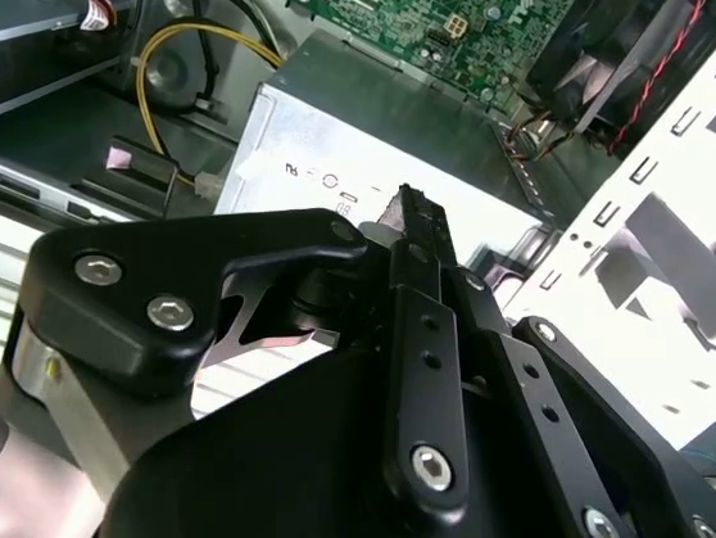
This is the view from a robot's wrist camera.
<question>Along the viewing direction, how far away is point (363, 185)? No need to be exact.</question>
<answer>0.22 meters</answer>
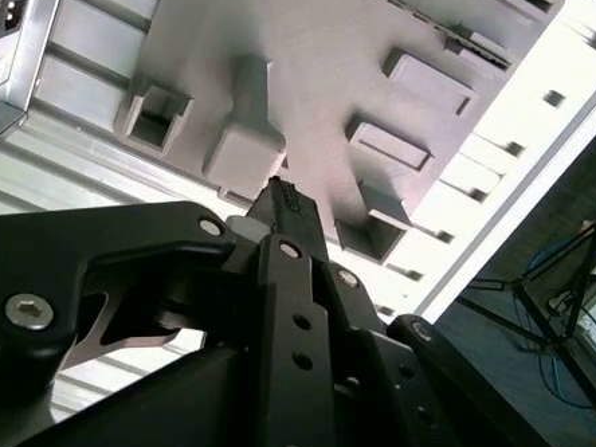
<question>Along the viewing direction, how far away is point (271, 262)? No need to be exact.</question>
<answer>0.11 meters</answer>
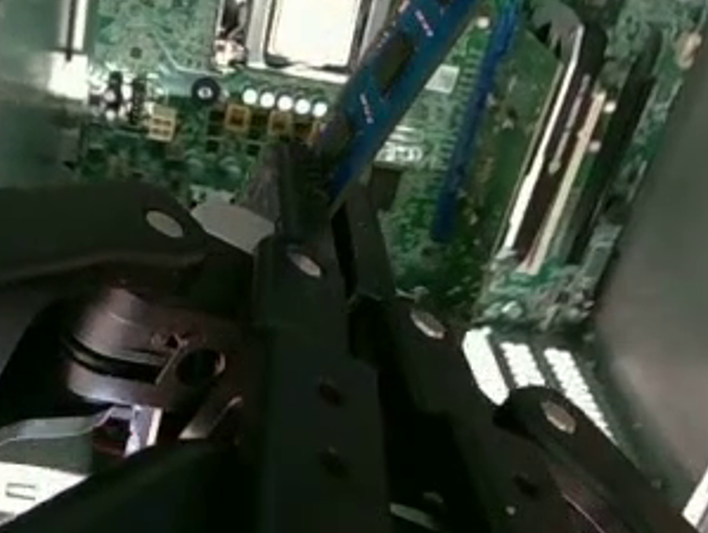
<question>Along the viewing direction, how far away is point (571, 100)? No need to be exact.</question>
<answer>0.33 meters</answer>
